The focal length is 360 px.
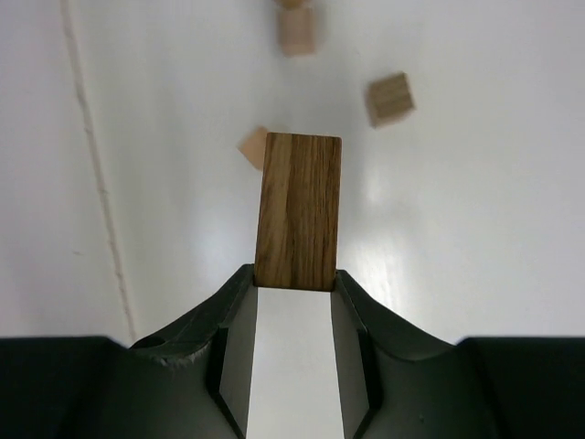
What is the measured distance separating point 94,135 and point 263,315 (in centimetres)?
26.1

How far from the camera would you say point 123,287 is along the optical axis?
0.398m

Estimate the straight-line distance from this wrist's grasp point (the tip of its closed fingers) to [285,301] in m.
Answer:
0.234

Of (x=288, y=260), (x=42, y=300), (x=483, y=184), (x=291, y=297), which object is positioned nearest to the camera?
(x=288, y=260)

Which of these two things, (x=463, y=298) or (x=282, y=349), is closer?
(x=463, y=298)

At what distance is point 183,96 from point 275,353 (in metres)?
0.283

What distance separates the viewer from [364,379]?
73 millimetres

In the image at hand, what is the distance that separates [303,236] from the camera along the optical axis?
133mm

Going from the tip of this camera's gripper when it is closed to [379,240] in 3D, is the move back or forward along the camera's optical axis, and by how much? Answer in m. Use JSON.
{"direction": "forward", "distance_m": 0.205}

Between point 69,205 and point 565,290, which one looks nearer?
point 565,290

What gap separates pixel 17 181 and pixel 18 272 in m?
0.103

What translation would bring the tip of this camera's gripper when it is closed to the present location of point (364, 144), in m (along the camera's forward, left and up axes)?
(0.194, -0.065, 0.098)

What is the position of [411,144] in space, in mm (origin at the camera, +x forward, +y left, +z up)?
(337, -106, 75)

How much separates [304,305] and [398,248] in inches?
4.38

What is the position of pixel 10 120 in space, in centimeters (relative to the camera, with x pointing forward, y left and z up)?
(38.1, 30.9, 11.1)

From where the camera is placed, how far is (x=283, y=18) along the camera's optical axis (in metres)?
0.309

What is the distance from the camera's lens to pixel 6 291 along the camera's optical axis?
16.21 inches

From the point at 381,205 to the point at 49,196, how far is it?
1.162ft

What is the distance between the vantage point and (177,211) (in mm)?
377

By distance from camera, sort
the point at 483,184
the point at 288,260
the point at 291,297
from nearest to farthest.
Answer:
the point at 288,260 → the point at 483,184 → the point at 291,297

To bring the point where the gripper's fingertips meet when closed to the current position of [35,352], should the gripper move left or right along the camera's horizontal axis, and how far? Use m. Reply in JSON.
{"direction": "left", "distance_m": 0.021}

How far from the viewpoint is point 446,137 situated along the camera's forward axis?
1.090 feet

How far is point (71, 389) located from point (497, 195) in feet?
1.204

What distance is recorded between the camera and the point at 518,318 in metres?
0.346

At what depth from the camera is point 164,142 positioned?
0.368 m

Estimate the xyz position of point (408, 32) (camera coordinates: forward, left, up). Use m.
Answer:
(0.324, -0.099, 0.174)
